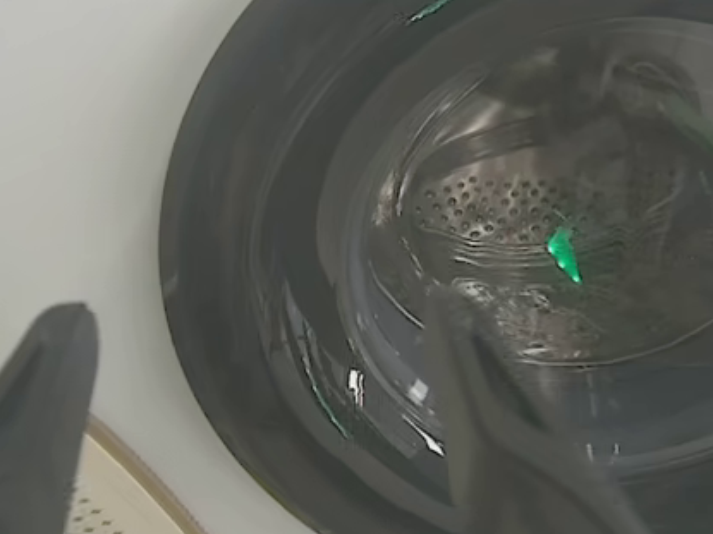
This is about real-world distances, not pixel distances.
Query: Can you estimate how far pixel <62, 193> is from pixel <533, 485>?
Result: 18.0 in
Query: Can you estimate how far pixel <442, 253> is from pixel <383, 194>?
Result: 2.6 in
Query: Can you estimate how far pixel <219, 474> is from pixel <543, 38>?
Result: 14.8 in
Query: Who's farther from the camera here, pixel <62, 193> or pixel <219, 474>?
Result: pixel <219, 474>
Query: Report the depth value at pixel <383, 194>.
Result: 20.0 in
